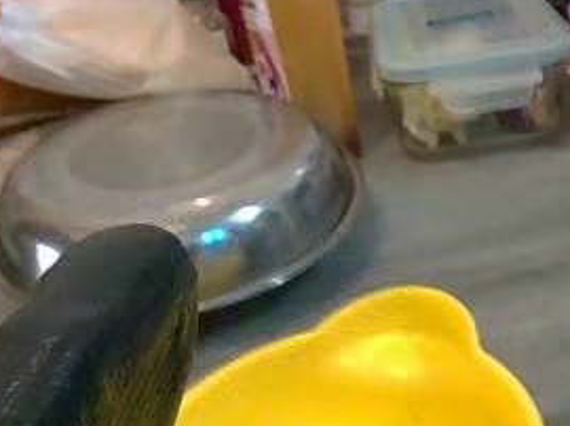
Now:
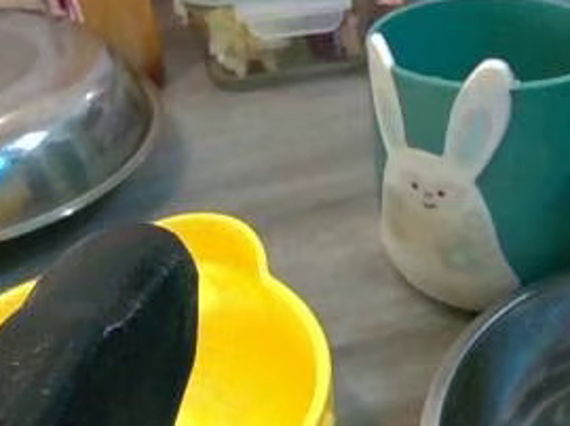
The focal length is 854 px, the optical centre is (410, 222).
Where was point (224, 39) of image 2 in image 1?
[417, 112]
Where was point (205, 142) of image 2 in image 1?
[400, 212]
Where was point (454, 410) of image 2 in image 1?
out of view
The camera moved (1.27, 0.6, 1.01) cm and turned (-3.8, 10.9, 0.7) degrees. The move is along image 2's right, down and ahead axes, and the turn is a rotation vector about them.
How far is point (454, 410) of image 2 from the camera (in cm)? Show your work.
Same point in image 1: out of view, so can't triangulate
Depth: about 22.6 cm
